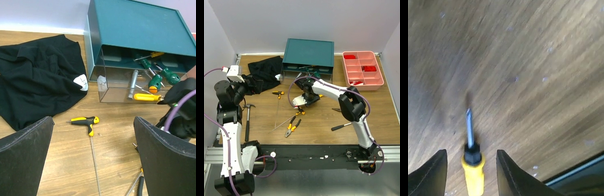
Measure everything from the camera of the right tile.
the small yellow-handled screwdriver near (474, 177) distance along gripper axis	1 centimetre.
